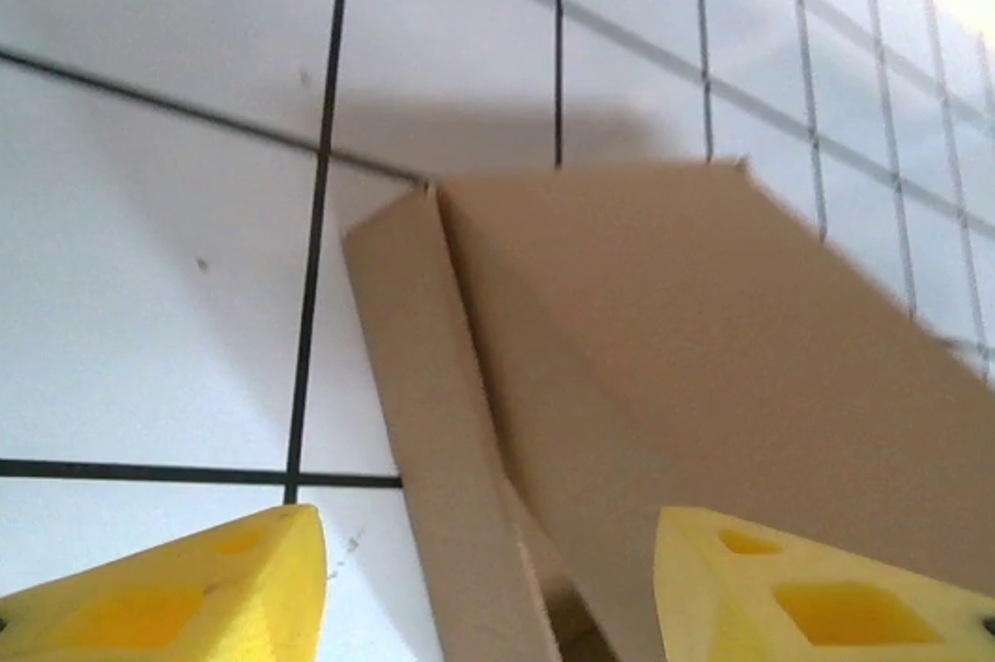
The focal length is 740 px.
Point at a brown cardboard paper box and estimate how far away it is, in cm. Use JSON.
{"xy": [674, 350], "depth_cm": 18.3}
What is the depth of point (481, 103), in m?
0.280
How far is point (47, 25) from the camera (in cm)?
19.4
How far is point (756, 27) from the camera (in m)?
0.416
